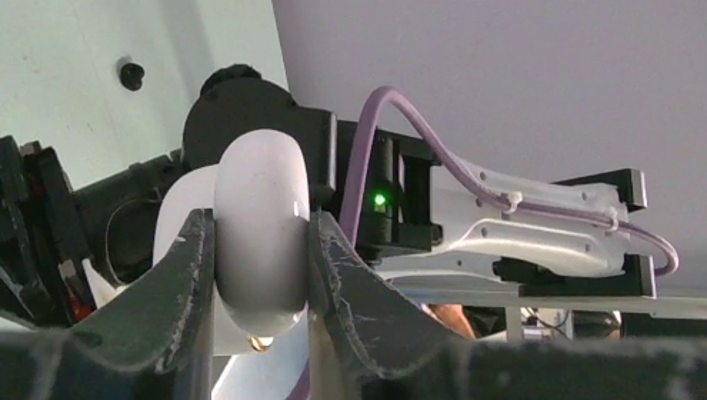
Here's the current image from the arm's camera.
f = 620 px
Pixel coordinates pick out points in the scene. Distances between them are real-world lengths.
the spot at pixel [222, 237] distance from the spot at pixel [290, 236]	0.6 inches
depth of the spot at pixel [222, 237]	5.7 inches
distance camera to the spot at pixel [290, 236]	5.6 inches
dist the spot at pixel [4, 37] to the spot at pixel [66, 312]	8.9 inches
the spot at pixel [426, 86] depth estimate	36.8 inches
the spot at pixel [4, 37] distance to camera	15.4 inches
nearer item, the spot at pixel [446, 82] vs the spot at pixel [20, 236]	the spot at pixel [20, 236]
